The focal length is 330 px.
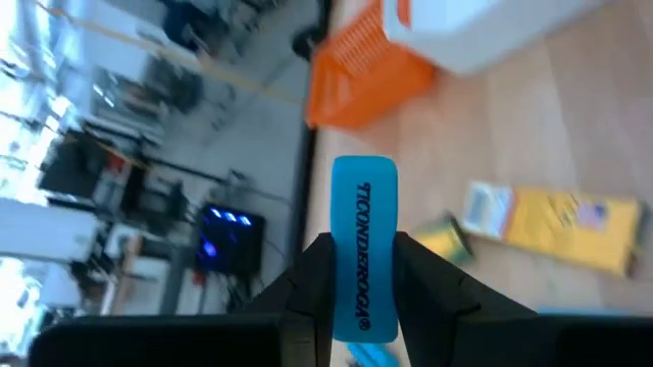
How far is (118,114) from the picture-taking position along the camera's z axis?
13.216 feet

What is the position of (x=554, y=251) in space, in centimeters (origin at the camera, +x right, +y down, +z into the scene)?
(12.9, 3.7, 18.8)

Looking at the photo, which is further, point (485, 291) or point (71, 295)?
point (71, 295)

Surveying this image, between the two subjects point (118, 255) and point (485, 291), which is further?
point (118, 255)

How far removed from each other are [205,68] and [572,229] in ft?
16.638

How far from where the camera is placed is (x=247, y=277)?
94.48 inches

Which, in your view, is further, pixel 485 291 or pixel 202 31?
pixel 202 31

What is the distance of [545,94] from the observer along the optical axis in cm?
22.9

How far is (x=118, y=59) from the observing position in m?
4.014

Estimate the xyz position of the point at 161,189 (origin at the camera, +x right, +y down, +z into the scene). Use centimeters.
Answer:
(-157.1, 2.0, 308.4)

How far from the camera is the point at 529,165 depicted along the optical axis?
0.224 metres

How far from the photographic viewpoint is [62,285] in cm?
248.3

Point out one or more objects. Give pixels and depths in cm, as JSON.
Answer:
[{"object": "light-blue eraser", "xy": [364, 245], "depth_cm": 10.1}]

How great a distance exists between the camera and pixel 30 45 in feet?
11.406

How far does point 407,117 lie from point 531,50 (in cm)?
12.0

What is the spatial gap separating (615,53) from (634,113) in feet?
0.142

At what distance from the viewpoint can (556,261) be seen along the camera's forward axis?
19.4cm

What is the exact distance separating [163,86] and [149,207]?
2071mm
